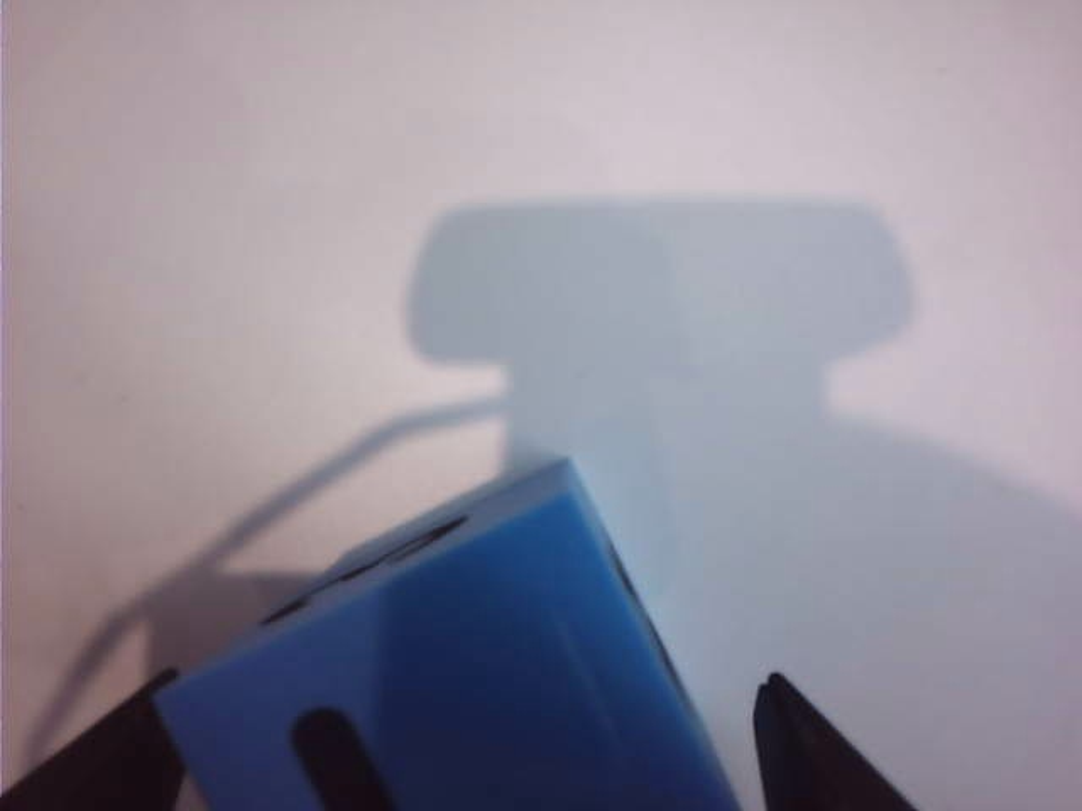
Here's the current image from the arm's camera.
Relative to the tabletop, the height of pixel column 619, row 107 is 0.00 m.
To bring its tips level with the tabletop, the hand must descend 0.04 m.
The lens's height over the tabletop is 0.13 m.
